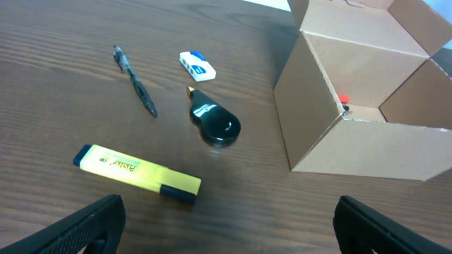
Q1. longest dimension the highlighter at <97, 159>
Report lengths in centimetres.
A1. Looks like 11.4 cm.

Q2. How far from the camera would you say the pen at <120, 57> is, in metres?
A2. That's 0.307 m.

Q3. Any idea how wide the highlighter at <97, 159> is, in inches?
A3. roughly 0.9 in

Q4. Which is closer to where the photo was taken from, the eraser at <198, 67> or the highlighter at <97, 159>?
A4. It looks like the highlighter is nearer.

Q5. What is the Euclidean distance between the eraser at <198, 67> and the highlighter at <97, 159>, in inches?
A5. Close to 6.9 in.

